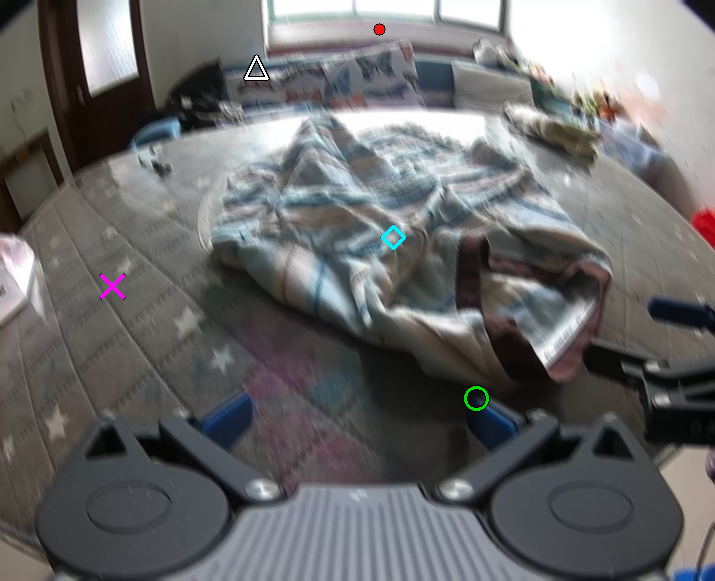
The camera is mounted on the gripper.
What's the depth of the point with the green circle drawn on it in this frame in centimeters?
13.5 centimeters

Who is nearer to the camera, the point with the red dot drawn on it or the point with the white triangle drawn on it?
the point with the white triangle drawn on it

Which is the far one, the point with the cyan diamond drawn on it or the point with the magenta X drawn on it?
the point with the magenta X drawn on it

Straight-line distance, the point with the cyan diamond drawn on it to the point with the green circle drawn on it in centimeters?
9.7 centimeters

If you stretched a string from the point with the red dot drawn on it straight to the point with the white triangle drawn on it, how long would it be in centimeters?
116.1 centimeters

